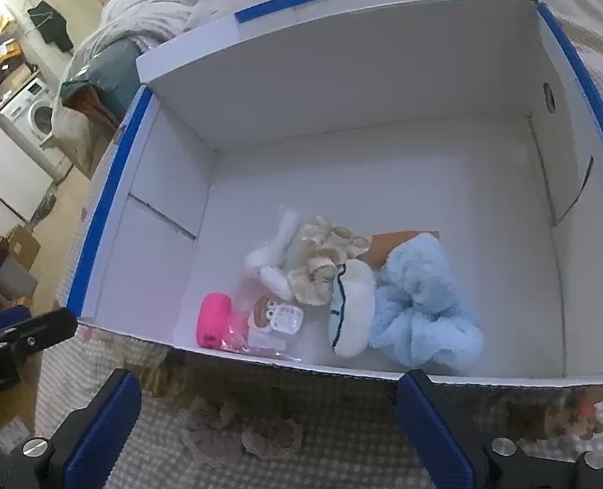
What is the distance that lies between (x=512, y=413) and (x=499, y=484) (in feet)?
0.529

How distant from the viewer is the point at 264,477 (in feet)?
0.641

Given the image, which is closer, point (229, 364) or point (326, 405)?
point (326, 405)

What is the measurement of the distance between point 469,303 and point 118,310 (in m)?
0.264

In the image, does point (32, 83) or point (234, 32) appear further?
point (32, 83)

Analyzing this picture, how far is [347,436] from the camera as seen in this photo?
20.6 cm

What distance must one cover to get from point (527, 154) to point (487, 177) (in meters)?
0.045

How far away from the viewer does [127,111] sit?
0.556 meters

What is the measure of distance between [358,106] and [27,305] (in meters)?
1.600

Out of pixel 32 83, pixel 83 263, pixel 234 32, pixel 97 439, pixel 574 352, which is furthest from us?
pixel 32 83

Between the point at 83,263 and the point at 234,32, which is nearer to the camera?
the point at 83,263

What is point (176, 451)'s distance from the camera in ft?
0.738

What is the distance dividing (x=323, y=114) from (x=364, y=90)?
50 millimetres

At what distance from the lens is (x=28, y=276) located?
1.511 metres

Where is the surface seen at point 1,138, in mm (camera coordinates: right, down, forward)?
(-2214, -881, 1899)

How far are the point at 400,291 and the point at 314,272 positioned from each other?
2.52 inches

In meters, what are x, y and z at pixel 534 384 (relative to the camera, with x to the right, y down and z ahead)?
(0.087, 0.048, 0.103)

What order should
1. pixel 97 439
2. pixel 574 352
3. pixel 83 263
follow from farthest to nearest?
pixel 83 263, pixel 574 352, pixel 97 439

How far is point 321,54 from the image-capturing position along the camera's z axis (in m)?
0.253

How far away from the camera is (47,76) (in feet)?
7.600

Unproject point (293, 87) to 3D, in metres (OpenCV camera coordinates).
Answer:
(-0.005, -0.136, 0.290)

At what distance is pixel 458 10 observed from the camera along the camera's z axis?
0.190 meters

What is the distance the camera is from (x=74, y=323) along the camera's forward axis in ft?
0.587
